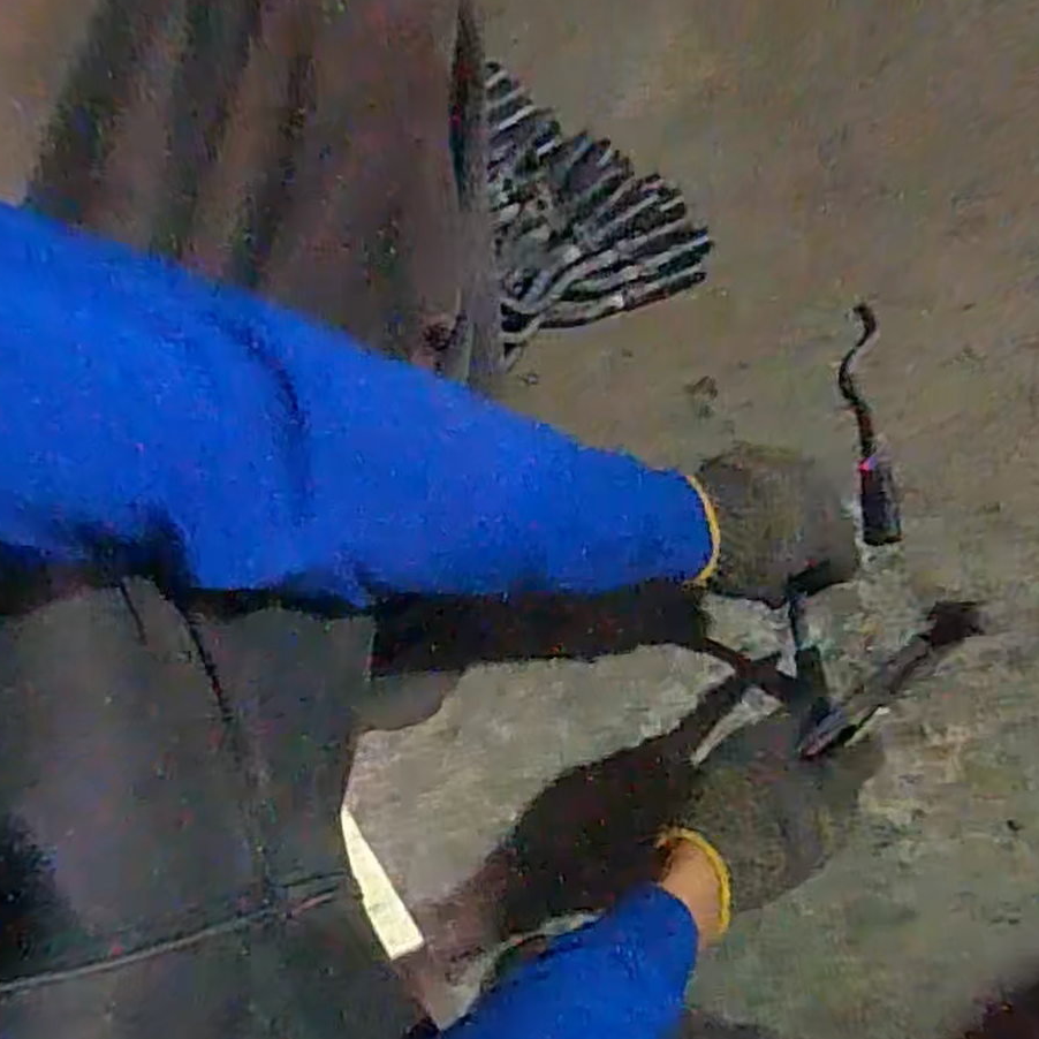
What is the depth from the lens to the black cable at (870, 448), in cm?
75.1
